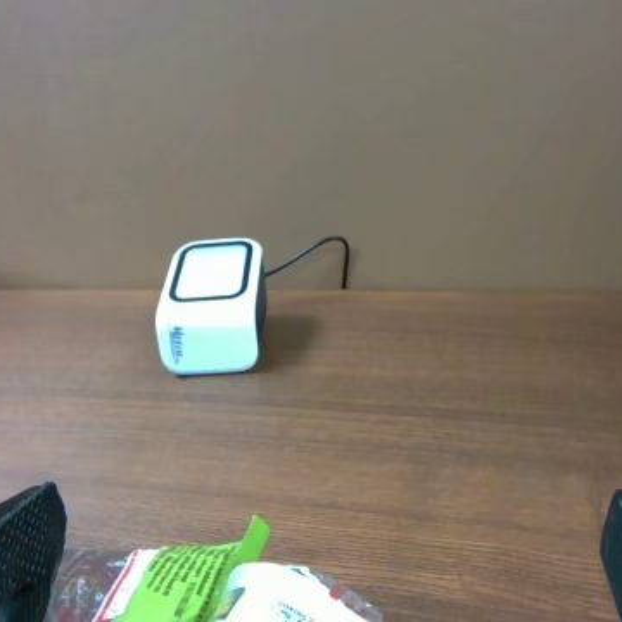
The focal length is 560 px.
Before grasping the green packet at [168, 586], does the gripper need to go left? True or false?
True.
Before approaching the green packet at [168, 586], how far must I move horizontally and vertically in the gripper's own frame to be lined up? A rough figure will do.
3 inches left, then 6 inches down.
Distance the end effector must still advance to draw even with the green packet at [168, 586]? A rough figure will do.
Approximately 4 inches.
